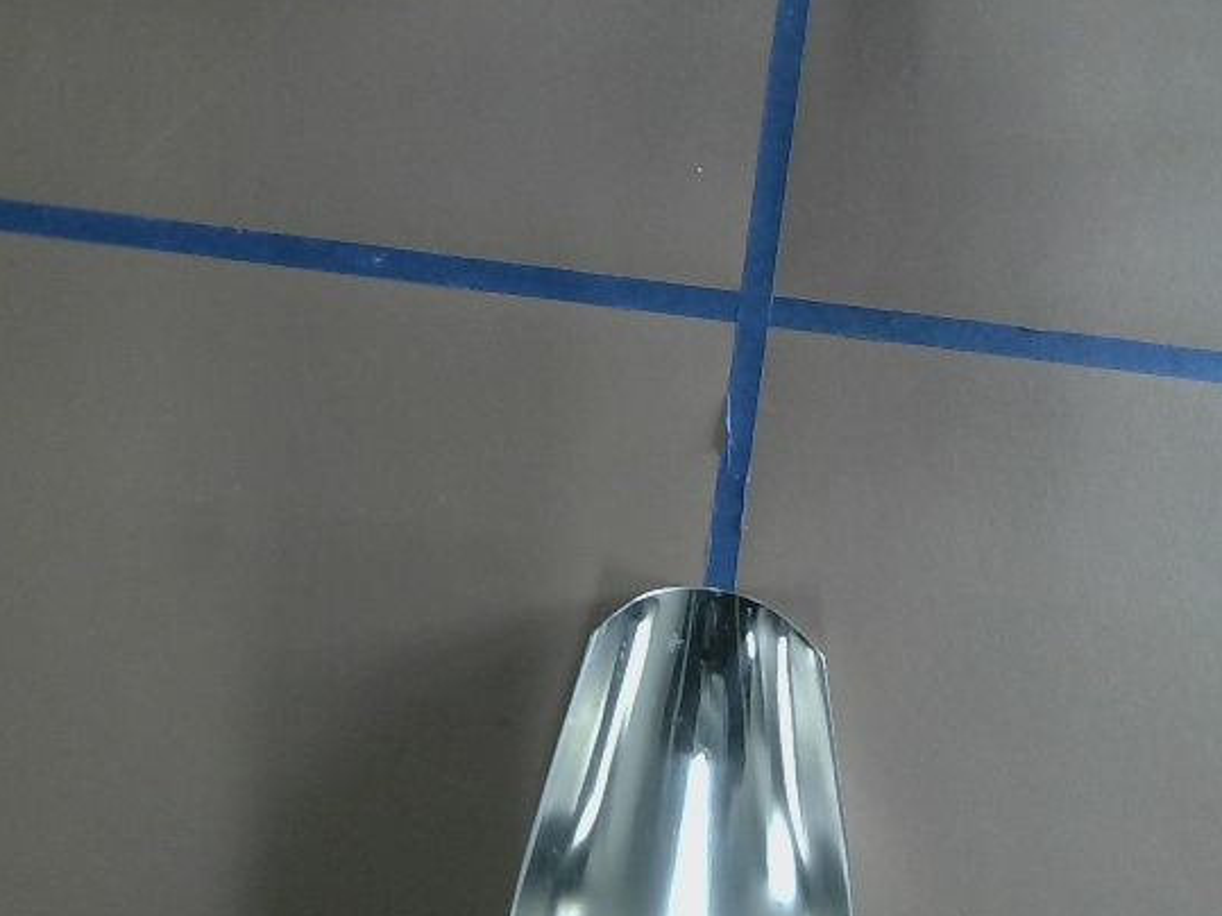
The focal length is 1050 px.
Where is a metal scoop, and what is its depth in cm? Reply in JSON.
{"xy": [724, 815], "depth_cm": 31.1}
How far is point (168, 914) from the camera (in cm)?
32.3
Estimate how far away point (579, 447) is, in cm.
32.9
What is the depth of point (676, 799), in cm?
30.9
